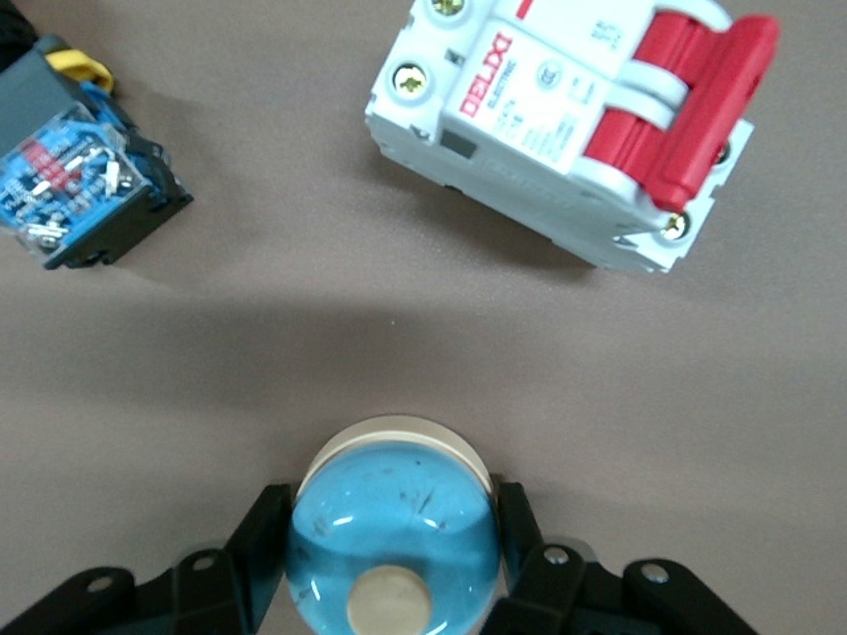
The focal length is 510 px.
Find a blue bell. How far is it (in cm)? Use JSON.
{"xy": [393, 535], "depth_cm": 12.2}
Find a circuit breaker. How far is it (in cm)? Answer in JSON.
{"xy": [572, 125], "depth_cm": 8.5}
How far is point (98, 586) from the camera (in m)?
0.102
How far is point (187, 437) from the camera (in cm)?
15.3
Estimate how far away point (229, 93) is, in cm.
14.3
